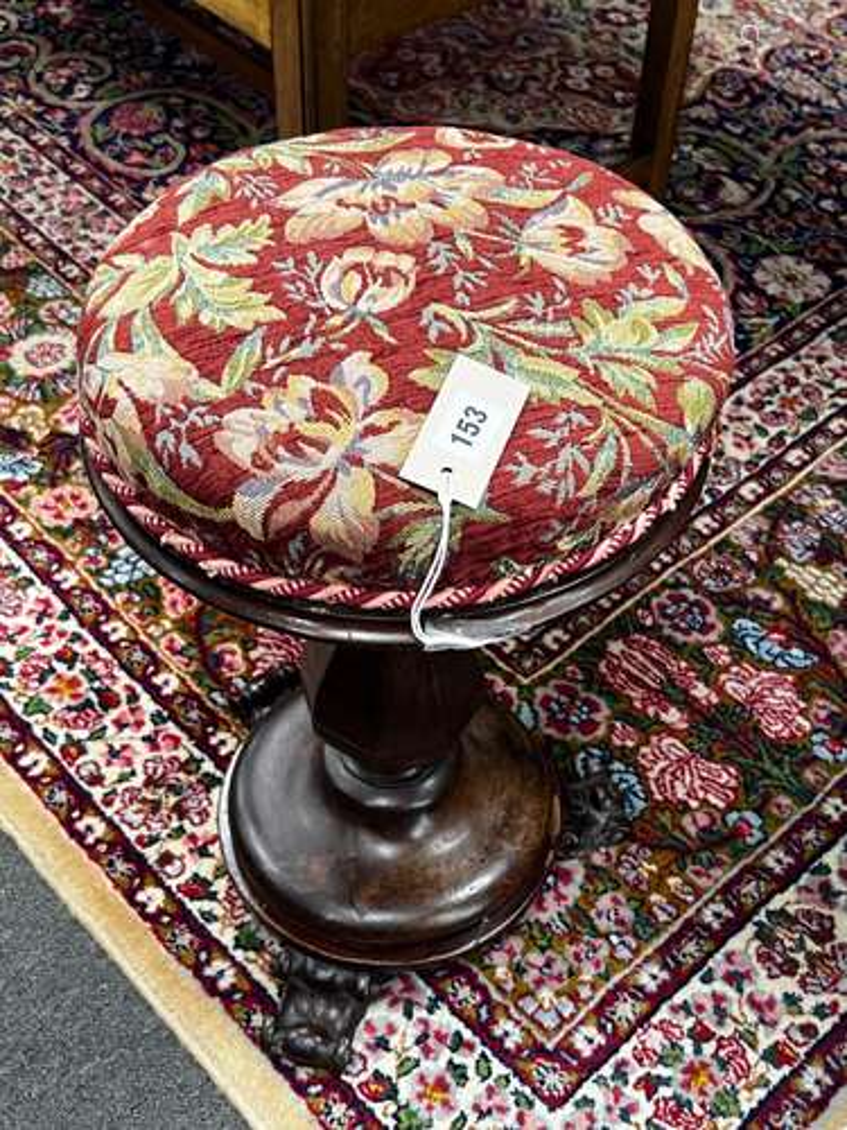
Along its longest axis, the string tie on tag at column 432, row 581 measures 9 cm.
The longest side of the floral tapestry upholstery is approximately 32 cm.
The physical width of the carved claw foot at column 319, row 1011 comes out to 7 cm.
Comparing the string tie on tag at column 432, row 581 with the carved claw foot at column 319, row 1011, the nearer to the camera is the string tie on tag.
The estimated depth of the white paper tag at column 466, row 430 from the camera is 100 cm.
